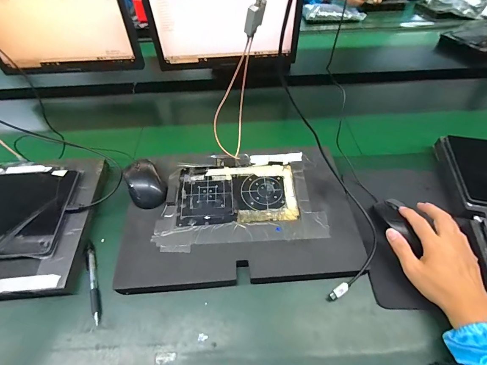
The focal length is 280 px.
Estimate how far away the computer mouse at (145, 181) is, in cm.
51.0
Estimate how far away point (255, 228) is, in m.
0.478
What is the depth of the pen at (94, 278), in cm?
43.6
